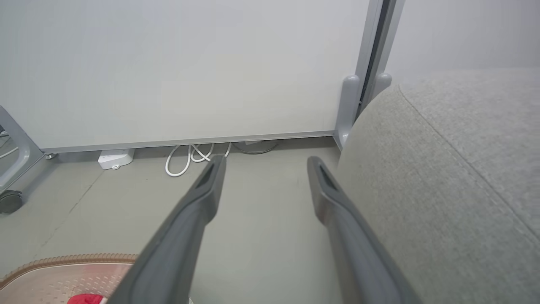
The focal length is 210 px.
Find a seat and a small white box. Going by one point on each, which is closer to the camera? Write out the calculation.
Seat: at (443, 182), depth: about 14.7 cm
Small white box: at (114, 159), depth: about 64.0 cm
Depths: 14.7 < 64.0
Closer: seat
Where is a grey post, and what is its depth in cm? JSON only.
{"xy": [350, 106], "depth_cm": 55.0}
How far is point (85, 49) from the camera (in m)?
0.44
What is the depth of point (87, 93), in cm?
50.4
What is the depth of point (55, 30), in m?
0.41
